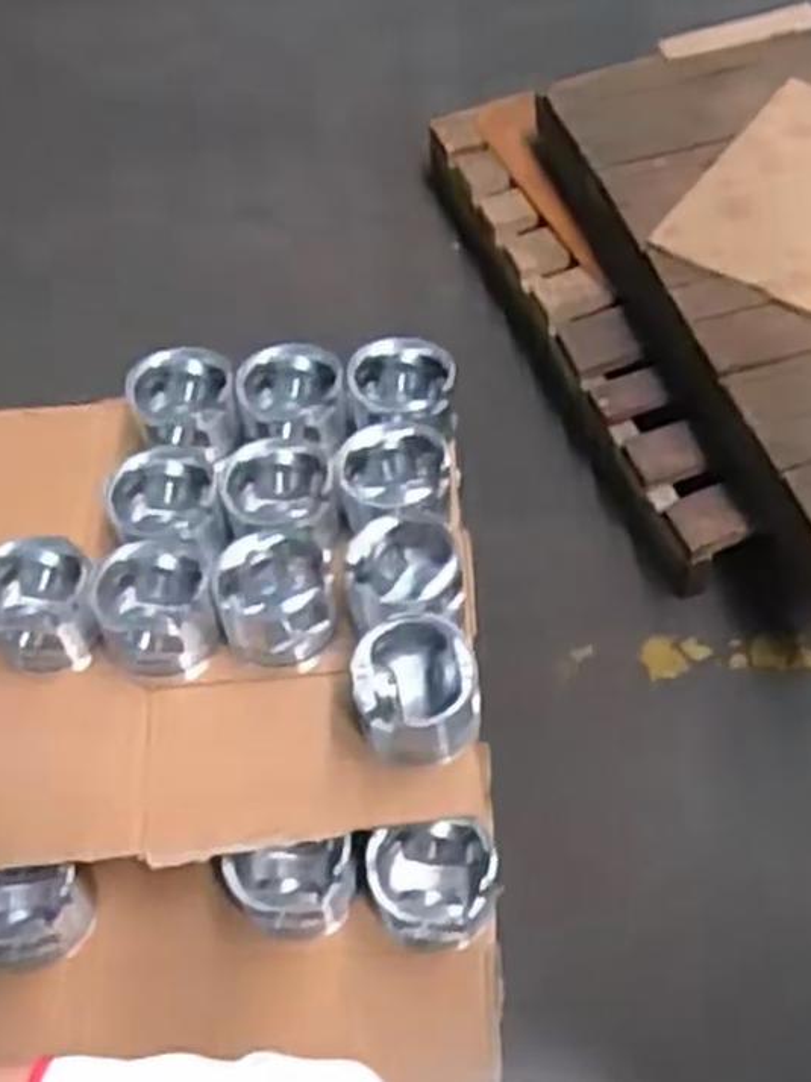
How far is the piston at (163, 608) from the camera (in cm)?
113.7
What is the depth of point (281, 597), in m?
1.102
